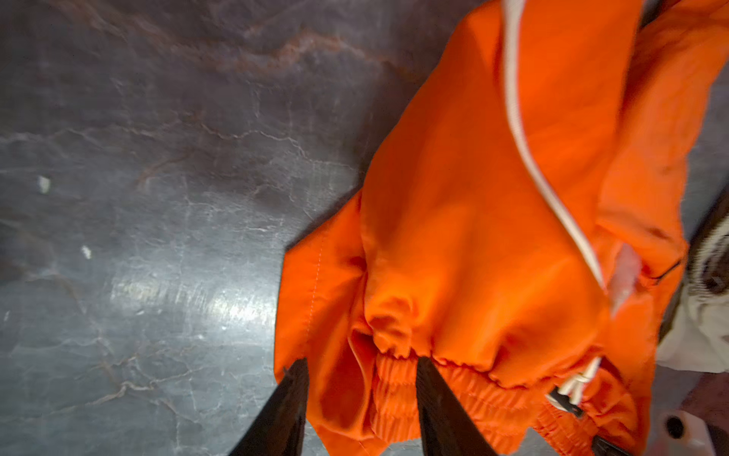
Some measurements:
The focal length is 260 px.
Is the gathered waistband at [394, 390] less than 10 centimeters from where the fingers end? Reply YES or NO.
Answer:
YES
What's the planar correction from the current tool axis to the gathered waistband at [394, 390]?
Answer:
right: 1.9 centimeters; down: 5.3 centimeters
